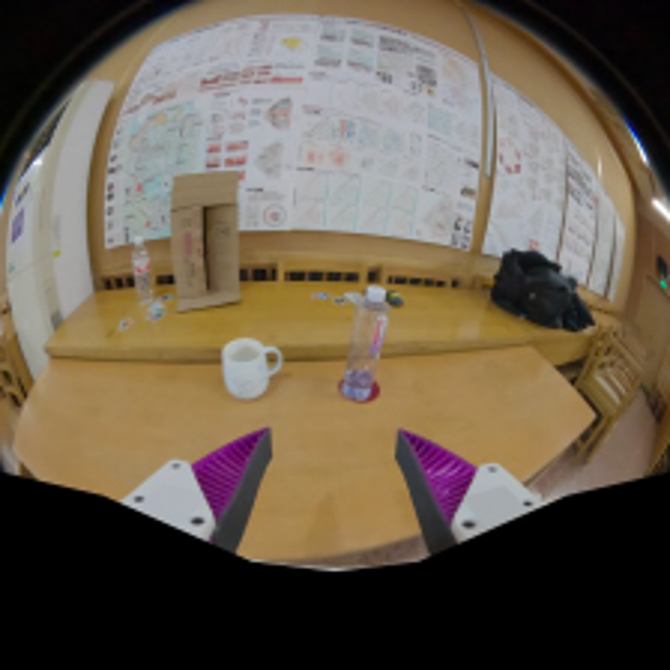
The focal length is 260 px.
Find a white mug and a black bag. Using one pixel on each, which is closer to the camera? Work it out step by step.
White mug: at (246, 372), depth ~ 45.5 cm
Black bag: at (530, 288), depth ~ 84.2 cm
Depths: 45.5 < 84.2
Answer: white mug
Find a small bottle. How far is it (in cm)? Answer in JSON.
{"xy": [372, 321], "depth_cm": 43.5}
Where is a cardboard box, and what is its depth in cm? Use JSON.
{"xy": [204, 234], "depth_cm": 72.1}
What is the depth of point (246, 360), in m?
0.514
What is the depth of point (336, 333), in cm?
66.7
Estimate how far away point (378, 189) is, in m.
0.892
